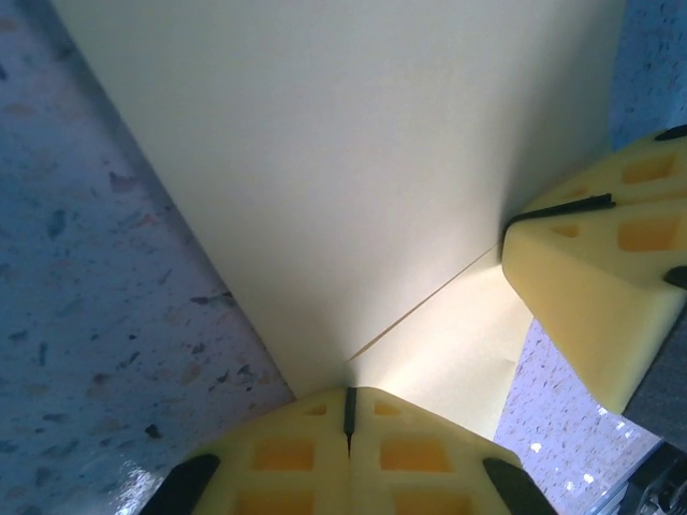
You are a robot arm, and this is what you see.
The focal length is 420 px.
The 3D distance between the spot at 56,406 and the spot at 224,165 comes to 4 centimeters.
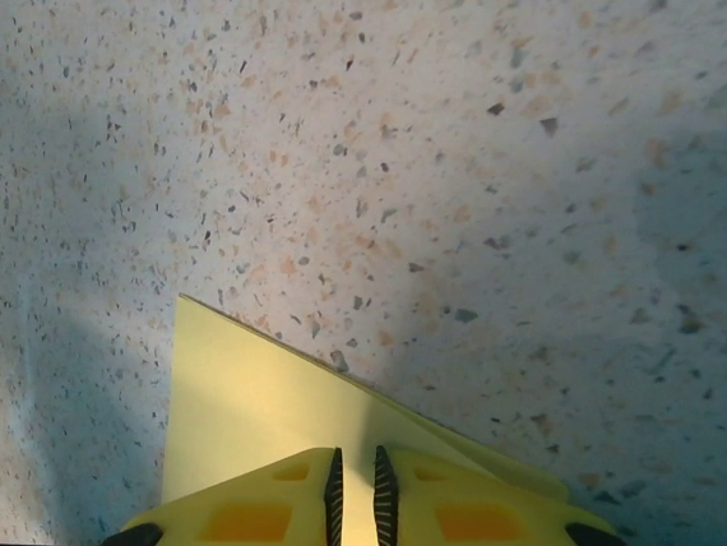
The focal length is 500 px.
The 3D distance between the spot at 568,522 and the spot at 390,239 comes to 5 centimeters.
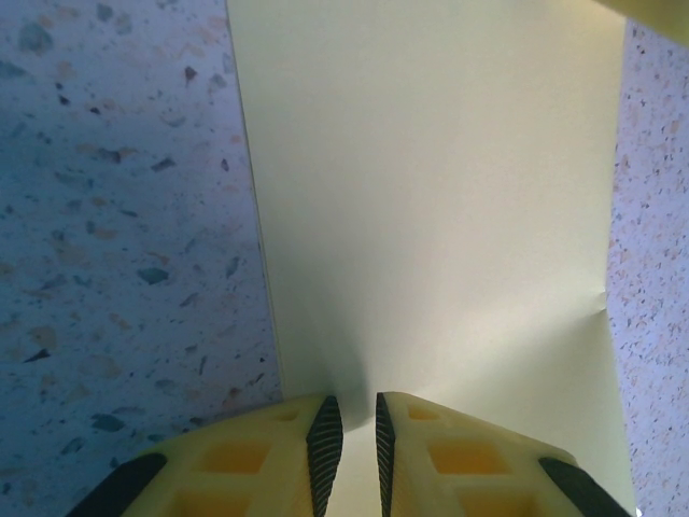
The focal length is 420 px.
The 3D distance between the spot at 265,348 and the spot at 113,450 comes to 3 centimeters.
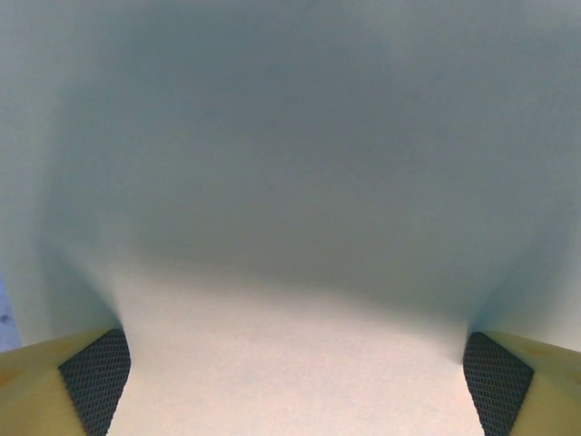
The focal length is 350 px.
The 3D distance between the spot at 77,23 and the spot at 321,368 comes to 10 centimeters.
